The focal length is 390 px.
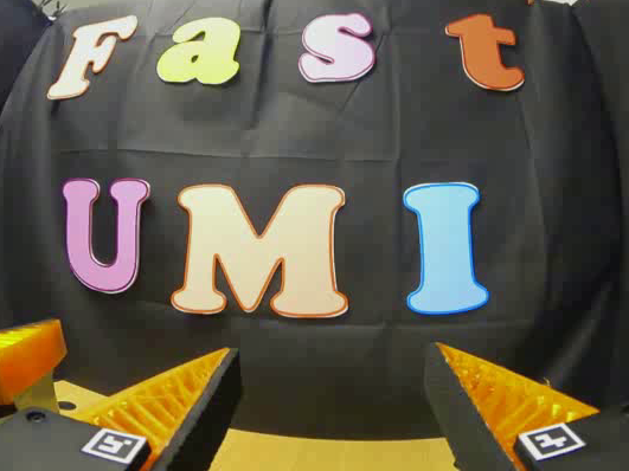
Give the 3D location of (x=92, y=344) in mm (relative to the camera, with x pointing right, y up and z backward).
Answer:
(-540, -327, -781)

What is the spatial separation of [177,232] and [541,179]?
831mm

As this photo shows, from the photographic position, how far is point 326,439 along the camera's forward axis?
0.72 metres

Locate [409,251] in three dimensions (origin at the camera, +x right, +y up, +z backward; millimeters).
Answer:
(191, -40, -751)

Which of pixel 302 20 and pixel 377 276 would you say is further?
pixel 302 20

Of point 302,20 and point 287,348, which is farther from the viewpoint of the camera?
point 302,20

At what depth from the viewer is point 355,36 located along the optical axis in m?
0.85

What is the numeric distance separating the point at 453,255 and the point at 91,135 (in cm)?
94.5

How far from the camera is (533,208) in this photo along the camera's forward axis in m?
0.73

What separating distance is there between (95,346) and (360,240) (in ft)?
2.30

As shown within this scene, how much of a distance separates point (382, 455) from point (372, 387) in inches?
7.18

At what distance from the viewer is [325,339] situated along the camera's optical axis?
2.435 ft

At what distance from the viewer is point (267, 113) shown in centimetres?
83.1

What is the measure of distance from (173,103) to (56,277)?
596 millimetres

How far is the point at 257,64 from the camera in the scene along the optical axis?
84.6 centimetres

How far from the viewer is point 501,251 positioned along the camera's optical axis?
2.392ft

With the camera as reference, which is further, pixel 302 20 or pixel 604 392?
pixel 302 20

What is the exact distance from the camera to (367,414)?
2.350 feet

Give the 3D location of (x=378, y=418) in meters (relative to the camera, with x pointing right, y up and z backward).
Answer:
(0.126, -0.449, -0.712)

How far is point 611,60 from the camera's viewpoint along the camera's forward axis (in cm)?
69.8

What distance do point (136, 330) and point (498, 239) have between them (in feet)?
2.70
